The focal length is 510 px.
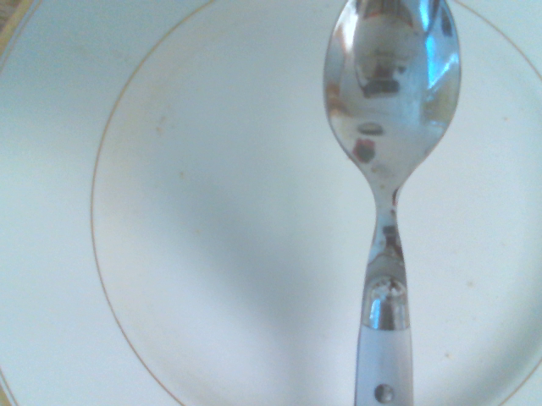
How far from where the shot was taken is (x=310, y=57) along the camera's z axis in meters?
0.19

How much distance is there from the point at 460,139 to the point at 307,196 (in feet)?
0.20

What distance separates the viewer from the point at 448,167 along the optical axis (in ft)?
0.63

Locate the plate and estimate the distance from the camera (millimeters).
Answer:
(212, 254), 189 millimeters

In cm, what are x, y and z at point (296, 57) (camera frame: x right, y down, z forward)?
(0.9, -5.3, 19.3)

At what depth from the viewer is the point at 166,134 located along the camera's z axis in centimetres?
19.2

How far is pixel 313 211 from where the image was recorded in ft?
0.62

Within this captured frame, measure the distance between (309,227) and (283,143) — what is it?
0.03m

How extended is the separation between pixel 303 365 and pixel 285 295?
0.03 m

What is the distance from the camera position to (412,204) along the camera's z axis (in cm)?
19.1

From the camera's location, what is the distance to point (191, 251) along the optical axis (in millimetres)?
189

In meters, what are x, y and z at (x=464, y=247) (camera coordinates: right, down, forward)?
(0.071, 0.018, 0.190)

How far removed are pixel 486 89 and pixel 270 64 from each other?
0.266 feet

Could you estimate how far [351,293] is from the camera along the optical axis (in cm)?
18.9

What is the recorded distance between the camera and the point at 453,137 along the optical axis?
0.632ft

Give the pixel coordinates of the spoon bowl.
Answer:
(393, 93)
